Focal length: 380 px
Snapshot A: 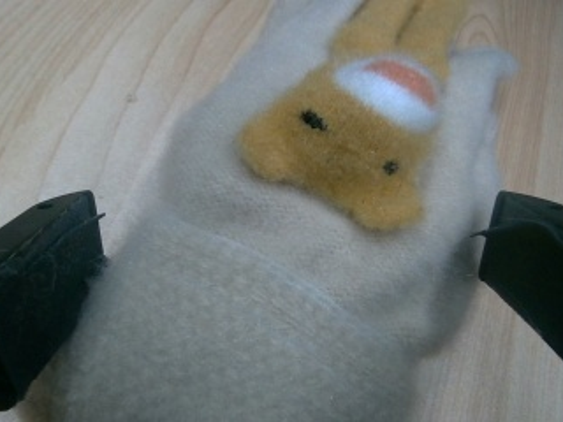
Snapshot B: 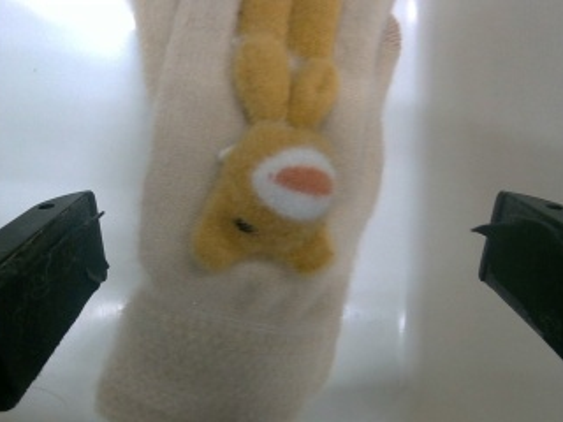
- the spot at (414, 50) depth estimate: 0.181 m
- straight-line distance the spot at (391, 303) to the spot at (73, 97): 0.164 m
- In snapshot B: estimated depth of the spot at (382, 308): 0.185 m
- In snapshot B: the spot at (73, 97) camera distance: 0.141 m
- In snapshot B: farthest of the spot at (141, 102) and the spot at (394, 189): the spot at (394, 189)
